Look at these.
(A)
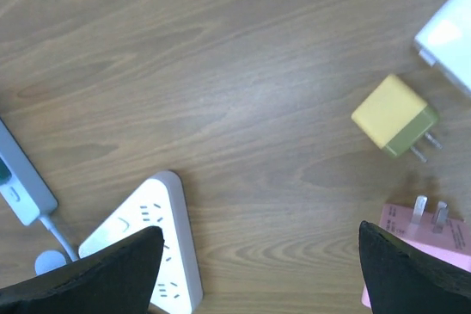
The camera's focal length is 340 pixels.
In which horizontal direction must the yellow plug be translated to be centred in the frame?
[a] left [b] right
[a]
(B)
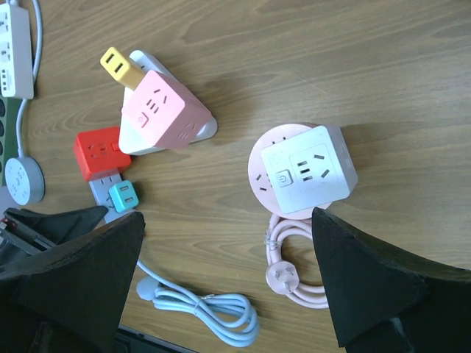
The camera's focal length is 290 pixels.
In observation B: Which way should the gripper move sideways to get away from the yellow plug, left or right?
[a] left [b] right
[b]
